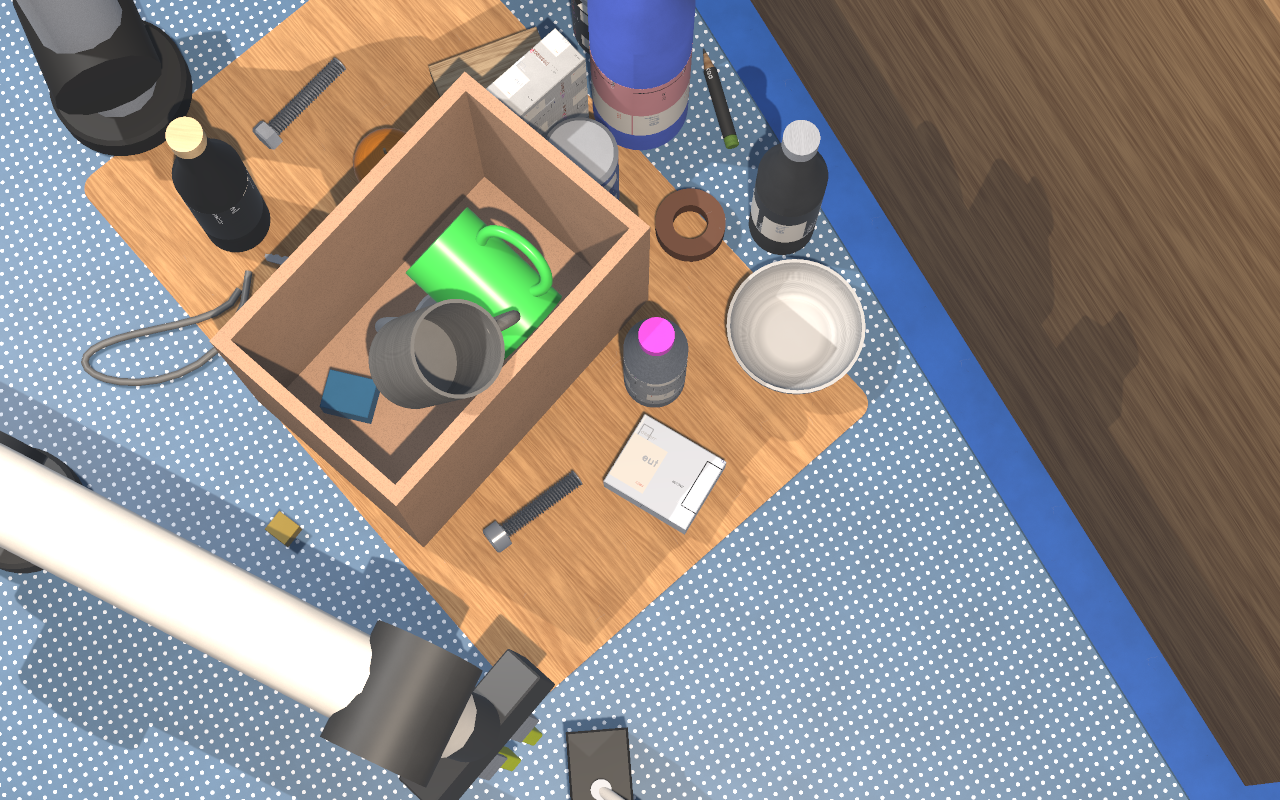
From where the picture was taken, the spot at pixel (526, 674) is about 159 centimeters away.
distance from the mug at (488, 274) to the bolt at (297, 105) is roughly 32 centimeters
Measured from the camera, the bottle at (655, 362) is 173 centimeters away.
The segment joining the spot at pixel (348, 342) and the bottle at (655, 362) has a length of 31 centimeters.
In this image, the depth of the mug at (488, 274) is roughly 170 centimeters.
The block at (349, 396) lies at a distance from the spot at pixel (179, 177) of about 24 centimeters.
